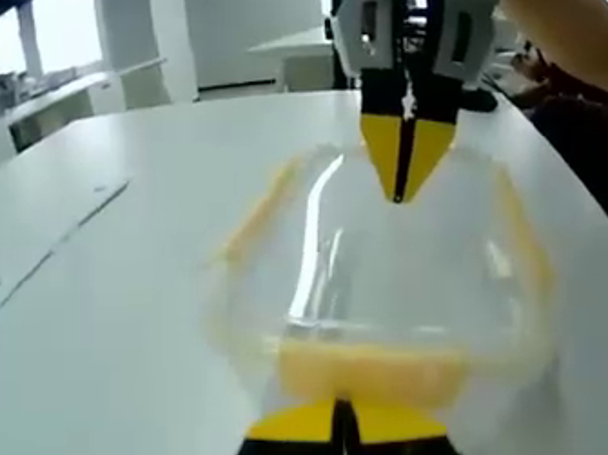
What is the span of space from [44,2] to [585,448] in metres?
6.808

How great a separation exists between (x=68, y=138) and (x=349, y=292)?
89.4 centimetres

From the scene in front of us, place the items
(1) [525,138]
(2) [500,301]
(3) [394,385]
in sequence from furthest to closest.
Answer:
(1) [525,138] → (2) [500,301] → (3) [394,385]

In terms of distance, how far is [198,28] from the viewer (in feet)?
14.279

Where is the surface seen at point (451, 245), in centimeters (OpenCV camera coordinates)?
(11.2, 1.4, 27.9)

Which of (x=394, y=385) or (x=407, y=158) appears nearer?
(x=394, y=385)

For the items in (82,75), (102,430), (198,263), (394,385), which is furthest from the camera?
(82,75)

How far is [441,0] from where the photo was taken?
0.147m

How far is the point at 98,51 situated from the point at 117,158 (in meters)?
5.126

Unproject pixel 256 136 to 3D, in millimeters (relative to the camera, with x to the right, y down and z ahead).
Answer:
(-73, -138, 572)

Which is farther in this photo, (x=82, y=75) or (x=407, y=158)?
(x=82, y=75)

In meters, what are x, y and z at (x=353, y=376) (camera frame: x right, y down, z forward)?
(0.015, 0.047, 0.115)

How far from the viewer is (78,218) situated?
0.411 metres

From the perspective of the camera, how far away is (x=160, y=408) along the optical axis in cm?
19.0

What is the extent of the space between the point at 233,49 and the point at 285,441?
16.407ft

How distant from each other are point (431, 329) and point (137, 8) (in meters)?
4.352

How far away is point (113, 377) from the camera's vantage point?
0.209m

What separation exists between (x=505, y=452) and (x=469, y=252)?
6.22 inches

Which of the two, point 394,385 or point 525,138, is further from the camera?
point 525,138

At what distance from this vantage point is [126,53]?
3626 mm

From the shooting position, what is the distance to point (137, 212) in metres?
0.402

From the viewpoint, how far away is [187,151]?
556 millimetres

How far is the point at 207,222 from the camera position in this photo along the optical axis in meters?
0.364
